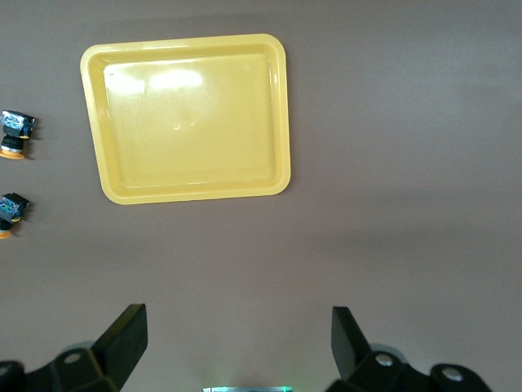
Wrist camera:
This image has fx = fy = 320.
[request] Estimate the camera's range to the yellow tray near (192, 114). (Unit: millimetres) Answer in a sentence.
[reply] In camera coordinates, the yellow tray near (192, 114) has a depth of 555 millimetres.
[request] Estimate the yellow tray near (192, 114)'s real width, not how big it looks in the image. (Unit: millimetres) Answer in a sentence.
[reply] The span of the yellow tray near (192, 114) from edge to edge is 334 millimetres.
